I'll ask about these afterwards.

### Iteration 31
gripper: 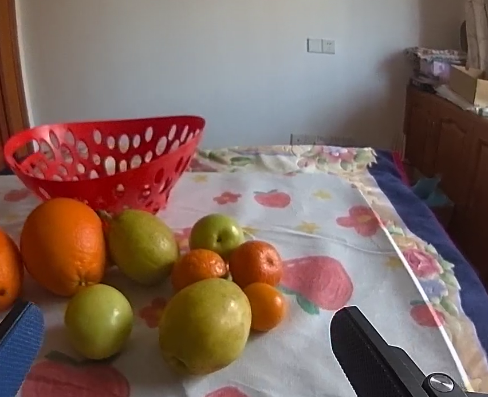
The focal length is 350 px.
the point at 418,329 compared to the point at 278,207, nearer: the point at 418,329
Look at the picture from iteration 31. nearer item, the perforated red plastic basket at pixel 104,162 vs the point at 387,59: the perforated red plastic basket at pixel 104,162
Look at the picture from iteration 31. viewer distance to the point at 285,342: 246 millimetres

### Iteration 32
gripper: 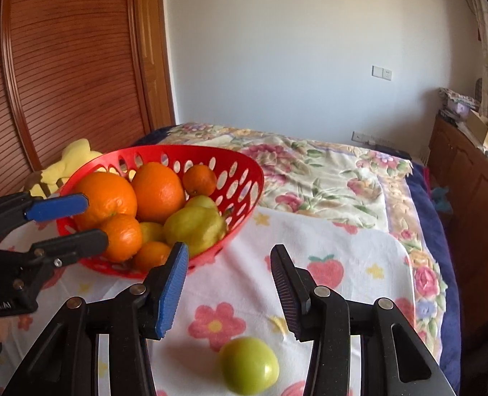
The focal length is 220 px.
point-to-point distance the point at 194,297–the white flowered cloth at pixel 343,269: 180 millimetres
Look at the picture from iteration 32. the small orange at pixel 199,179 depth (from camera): 277 millimetres
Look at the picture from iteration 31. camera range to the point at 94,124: 487 millimetres
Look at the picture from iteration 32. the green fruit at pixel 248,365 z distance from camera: 130 millimetres
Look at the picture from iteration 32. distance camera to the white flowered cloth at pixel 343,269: 247 millimetres
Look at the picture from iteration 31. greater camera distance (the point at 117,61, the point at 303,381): the point at 117,61
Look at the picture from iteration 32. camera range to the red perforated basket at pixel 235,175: 284 millimetres
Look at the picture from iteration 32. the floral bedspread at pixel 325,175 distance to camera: 908 millimetres
